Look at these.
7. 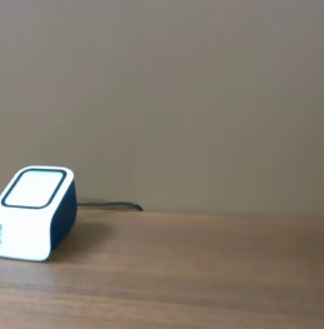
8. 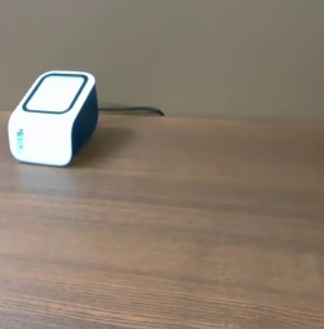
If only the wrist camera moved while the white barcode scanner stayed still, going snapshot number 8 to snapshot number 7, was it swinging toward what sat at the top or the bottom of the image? The top
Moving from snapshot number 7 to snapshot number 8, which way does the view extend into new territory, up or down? Down
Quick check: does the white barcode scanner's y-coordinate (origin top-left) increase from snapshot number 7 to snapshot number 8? No
